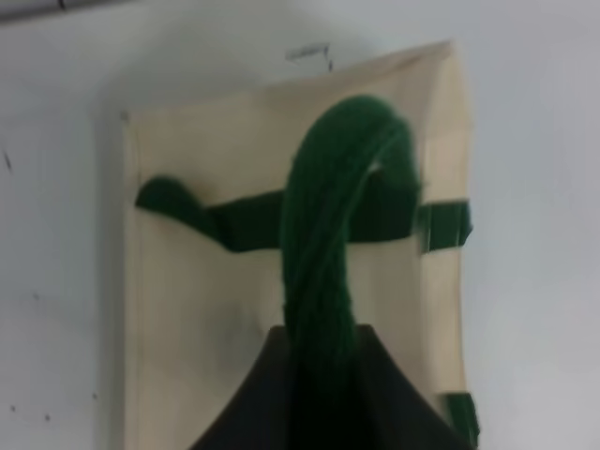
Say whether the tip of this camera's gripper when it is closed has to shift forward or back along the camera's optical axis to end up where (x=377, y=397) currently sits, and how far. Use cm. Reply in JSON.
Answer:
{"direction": "back", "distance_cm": 3.3}

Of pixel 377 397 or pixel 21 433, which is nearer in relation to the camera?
pixel 377 397

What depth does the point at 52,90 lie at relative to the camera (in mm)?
447

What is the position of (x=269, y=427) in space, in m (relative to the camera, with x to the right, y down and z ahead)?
(-0.005, 0.029, 0.083)

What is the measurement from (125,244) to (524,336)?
1.026 feet

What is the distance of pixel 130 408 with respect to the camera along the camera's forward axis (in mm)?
402

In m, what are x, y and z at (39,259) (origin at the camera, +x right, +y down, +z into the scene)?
(-0.195, 0.023, 0.422)

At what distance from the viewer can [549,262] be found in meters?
0.453

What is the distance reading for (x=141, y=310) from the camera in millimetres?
409

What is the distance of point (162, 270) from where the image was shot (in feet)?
1.342

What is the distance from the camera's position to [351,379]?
0.101 m

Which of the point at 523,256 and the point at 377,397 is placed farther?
the point at 523,256

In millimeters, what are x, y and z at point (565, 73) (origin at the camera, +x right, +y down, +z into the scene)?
(216, -128, 476)

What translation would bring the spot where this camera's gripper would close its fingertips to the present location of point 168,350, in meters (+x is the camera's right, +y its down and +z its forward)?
(-0.099, 0.055, 0.276)

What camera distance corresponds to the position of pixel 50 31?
0.454m

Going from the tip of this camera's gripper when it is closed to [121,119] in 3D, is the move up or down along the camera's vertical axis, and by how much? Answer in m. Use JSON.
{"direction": "up", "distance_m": 0.116}

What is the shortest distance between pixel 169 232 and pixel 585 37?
0.378 metres

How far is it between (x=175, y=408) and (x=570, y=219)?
0.336 m

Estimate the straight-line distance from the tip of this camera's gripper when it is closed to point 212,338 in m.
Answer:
0.283

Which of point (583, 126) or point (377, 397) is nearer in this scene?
point (377, 397)

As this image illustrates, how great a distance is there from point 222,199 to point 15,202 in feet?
0.525

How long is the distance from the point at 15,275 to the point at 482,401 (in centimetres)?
35.6

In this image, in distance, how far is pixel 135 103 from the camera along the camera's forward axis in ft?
1.484

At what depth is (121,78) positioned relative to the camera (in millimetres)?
455

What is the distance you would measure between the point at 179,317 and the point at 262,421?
32.8 cm
